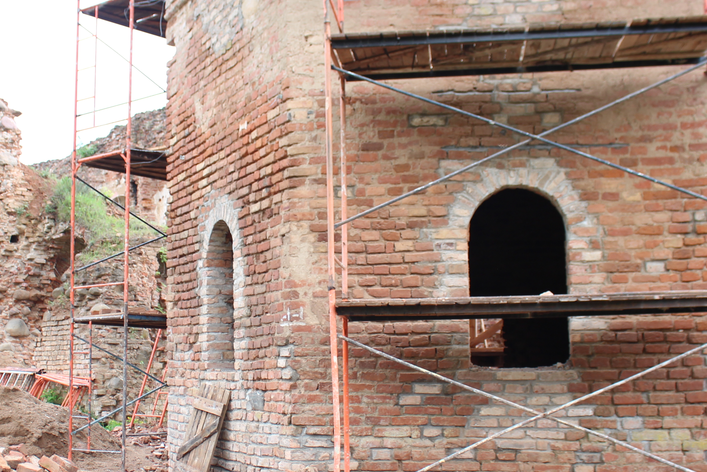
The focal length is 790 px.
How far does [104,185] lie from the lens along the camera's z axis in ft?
68.0

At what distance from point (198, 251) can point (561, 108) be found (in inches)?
169

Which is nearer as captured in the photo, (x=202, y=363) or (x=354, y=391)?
(x=354, y=391)

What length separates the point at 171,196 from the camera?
992 cm

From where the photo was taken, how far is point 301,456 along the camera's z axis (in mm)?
7321

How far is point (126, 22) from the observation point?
13.6 meters

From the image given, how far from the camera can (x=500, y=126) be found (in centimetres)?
673

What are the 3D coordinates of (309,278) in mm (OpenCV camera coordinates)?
(-425, 403, 7508)

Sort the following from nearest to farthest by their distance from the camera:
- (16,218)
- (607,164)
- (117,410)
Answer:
(607,164) < (117,410) < (16,218)

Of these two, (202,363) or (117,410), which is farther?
(117,410)

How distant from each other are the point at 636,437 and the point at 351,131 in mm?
3737

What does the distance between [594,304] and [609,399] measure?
4.41 feet

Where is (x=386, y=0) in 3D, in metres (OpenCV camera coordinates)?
(0.30, -2.24, 7.79)

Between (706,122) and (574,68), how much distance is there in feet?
4.53

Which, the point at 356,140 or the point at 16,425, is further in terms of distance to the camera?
the point at 16,425

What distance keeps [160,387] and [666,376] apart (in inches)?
295

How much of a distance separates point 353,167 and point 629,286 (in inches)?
107

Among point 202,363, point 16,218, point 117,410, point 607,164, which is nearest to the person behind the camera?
point 607,164

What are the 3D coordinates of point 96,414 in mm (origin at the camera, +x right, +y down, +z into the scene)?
(-4463, 3086, 13267)

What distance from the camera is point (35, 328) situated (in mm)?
16066

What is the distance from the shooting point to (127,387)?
13061mm

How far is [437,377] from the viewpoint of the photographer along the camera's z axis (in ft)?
22.9

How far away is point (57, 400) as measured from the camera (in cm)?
1411
